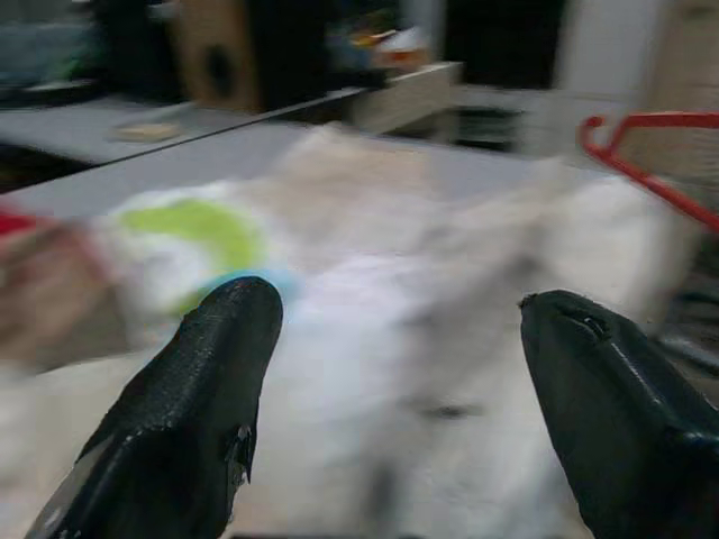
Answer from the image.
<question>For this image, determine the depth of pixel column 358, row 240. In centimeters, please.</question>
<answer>41.4 centimeters or so.</answer>
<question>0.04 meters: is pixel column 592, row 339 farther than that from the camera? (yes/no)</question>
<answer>yes</answer>
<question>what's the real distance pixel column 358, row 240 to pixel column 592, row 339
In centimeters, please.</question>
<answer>Straight line: 34.4 centimeters.</answer>
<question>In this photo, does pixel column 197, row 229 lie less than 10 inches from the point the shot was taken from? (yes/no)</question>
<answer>no</answer>
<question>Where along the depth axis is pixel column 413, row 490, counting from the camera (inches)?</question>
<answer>Approximately 7.5 inches.</answer>
